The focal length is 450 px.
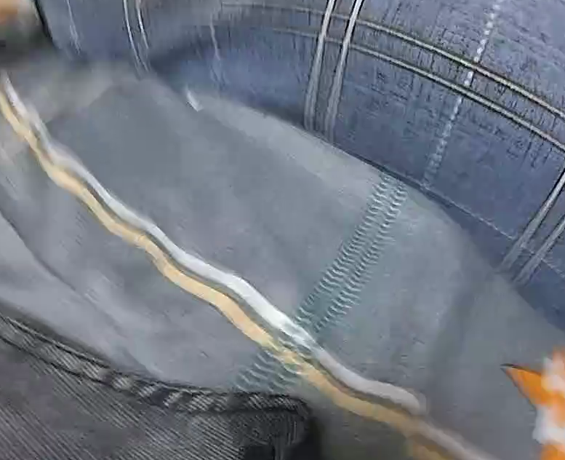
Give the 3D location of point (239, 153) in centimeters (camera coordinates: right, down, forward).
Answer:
(-2.2, -4.1, 23.5)

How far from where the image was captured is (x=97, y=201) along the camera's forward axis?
198 millimetres

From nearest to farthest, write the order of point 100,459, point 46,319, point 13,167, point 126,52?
point 100,459
point 46,319
point 13,167
point 126,52

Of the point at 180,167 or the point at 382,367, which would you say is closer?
the point at 382,367

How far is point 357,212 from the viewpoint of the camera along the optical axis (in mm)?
224

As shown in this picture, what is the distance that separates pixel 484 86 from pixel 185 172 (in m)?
0.16

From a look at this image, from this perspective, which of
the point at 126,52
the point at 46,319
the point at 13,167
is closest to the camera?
the point at 46,319

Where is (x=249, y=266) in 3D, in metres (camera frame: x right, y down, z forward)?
(-0.014, 0.016, 0.191)

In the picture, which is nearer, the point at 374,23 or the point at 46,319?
the point at 46,319

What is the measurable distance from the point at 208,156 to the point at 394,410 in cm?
15.3

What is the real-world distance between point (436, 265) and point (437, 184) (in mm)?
67

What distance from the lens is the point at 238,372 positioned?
159 mm

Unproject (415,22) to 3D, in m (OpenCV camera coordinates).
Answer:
(0.070, -0.115, 0.214)

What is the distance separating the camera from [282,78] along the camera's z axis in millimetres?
269

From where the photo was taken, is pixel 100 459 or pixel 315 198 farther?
pixel 315 198

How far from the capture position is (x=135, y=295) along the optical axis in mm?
170

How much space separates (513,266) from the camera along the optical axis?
257mm

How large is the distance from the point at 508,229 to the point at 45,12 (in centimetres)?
39.9

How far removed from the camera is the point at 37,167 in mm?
209

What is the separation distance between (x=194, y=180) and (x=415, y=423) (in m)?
0.15

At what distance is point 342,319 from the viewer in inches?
7.22

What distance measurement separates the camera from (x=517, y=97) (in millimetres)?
207

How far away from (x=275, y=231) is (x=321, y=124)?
0.10 metres
